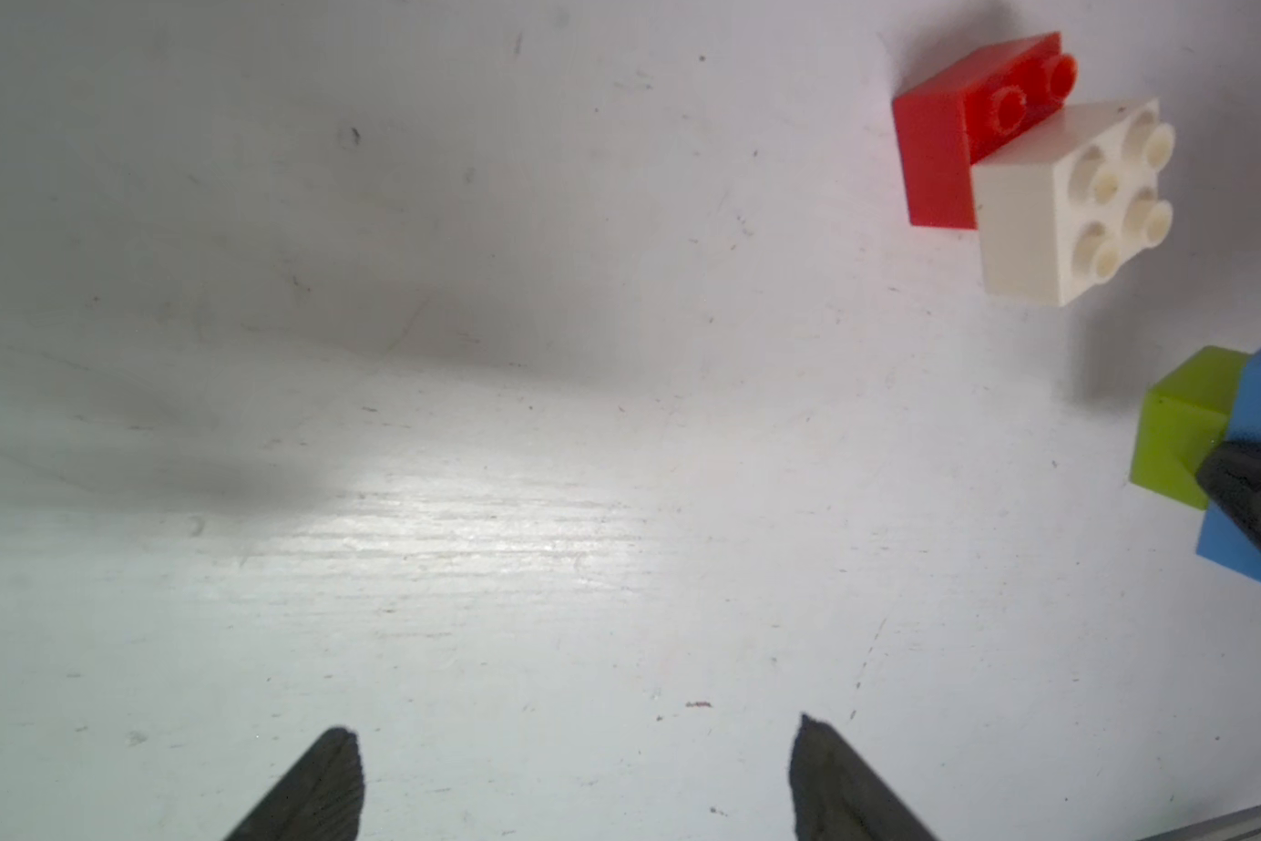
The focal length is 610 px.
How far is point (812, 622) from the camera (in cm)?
19.5
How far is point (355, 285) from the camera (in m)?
0.119
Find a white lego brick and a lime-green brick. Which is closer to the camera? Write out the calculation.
White lego brick: pixel (1073, 210), depth ~ 13.1 cm
Lime-green brick: pixel (1183, 424), depth ~ 18.4 cm
Compare the depths: 13.1 < 18.4
Closer to the camera: white lego brick
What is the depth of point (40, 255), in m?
0.101
